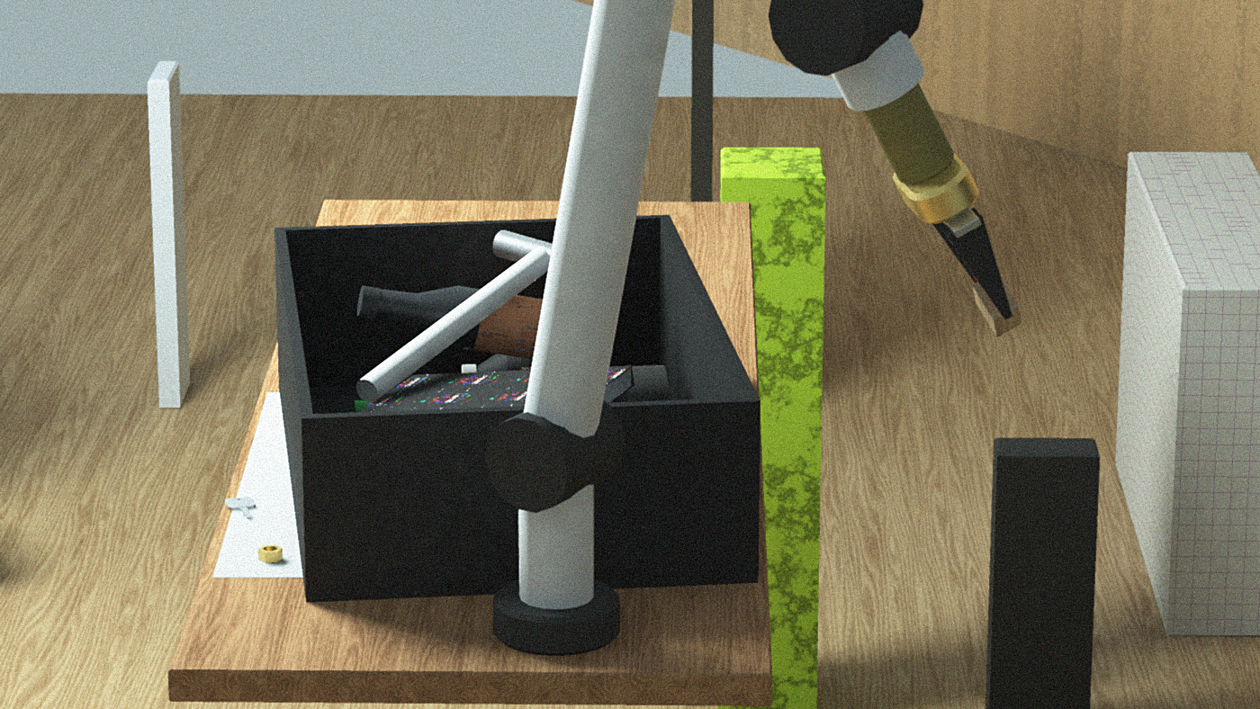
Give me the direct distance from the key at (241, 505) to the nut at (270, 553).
about 15 cm
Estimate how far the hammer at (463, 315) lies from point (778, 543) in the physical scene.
about 131 cm
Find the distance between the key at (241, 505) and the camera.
about 370 cm
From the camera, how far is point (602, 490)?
about 348 cm
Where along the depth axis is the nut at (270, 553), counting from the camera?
about 356 cm
